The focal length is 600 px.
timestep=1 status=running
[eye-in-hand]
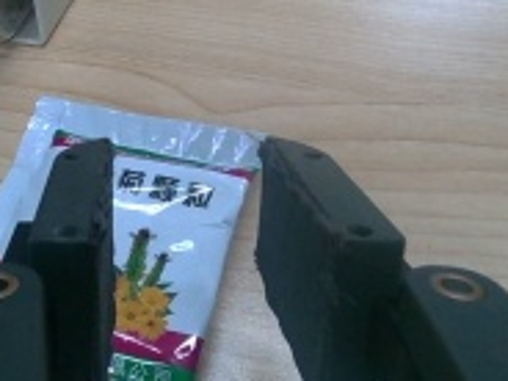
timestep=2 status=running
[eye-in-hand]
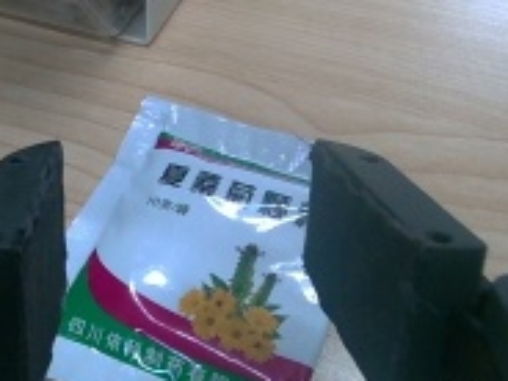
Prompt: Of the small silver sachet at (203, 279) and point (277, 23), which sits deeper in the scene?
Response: point (277, 23)

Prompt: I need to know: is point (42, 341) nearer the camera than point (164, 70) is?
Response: yes

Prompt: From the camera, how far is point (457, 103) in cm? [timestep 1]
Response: 18.8

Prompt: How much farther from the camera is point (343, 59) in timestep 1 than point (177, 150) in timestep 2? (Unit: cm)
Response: 2.9

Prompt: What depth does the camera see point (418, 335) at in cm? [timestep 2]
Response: 7.9

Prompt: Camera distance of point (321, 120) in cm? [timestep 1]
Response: 18.3

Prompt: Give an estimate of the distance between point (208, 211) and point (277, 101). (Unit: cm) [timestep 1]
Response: 5.2

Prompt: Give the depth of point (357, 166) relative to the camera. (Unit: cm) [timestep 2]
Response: 9.6

